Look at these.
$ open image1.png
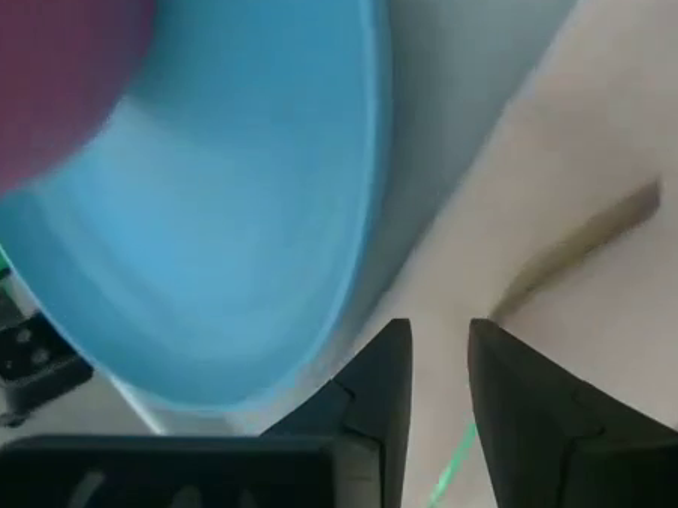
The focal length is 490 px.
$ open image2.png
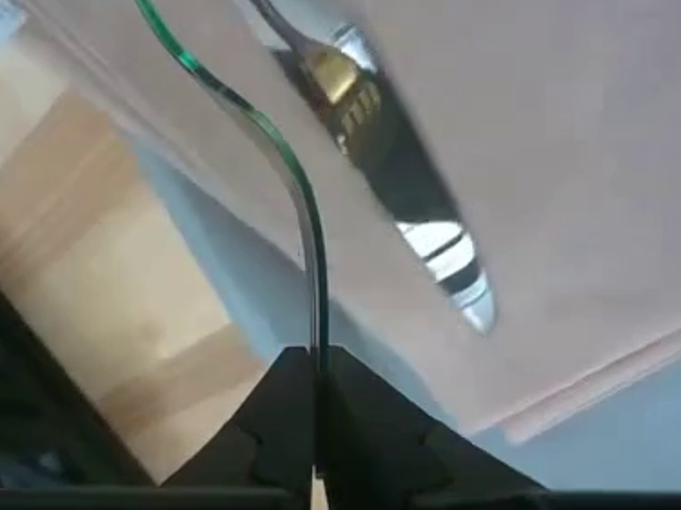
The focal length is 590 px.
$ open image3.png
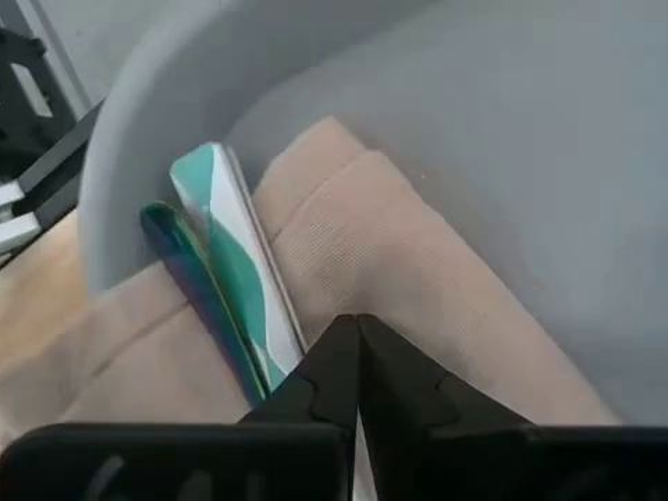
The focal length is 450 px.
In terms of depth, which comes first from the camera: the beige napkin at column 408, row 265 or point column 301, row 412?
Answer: Point column 301, row 412 is the nearer one.
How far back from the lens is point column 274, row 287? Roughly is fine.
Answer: Depth: 0.11 metres.
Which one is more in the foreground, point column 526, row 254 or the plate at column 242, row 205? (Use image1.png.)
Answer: point column 526, row 254
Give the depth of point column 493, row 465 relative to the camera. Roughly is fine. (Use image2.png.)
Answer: 0.07 metres.
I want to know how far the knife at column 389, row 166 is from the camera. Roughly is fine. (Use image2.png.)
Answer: The camera is 0.15 metres from the knife at column 389, row 166.
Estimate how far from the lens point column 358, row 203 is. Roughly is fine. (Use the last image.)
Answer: 0.11 metres.
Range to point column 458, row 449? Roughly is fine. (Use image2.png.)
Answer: The camera is 0.07 metres from point column 458, row 449.
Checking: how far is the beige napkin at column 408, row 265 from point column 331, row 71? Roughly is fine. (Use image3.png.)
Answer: The distance is about 0.05 metres.
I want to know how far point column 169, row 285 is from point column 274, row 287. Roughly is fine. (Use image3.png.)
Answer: I get 0.03 metres.
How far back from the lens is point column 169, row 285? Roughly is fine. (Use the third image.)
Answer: Its depth is about 0.12 metres.
